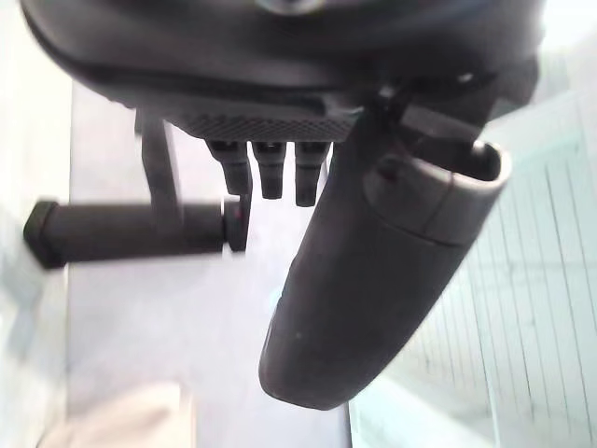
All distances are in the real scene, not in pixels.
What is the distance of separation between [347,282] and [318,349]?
0.027m

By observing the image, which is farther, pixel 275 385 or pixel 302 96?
pixel 275 385

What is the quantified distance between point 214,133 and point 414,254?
0.055 metres

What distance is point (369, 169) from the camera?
0.058 m

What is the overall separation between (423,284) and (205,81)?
0.200ft

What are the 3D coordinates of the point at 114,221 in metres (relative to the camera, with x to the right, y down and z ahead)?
(-0.168, -0.010, 0.258)

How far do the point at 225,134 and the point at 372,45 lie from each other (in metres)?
0.039

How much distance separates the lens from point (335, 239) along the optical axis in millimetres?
67

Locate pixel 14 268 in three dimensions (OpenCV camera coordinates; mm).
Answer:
(-212, 27, 210)

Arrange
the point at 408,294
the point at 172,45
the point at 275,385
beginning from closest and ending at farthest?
the point at 172,45 < the point at 408,294 < the point at 275,385

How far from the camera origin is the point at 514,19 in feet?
0.135

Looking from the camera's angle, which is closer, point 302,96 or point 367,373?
point 302,96

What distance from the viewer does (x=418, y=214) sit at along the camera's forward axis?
0.057 meters

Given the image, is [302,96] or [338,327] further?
[338,327]

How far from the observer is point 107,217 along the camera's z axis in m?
0.256

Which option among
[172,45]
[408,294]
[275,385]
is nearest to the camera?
[172,45]

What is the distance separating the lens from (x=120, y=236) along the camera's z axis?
10.22 inches

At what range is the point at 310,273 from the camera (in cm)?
7.5

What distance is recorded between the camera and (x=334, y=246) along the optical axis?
68 mm

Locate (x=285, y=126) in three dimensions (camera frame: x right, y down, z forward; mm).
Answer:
(-3, -25, 66)

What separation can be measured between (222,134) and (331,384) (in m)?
0.080

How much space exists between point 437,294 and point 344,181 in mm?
35

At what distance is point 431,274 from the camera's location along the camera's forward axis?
2.49 inches
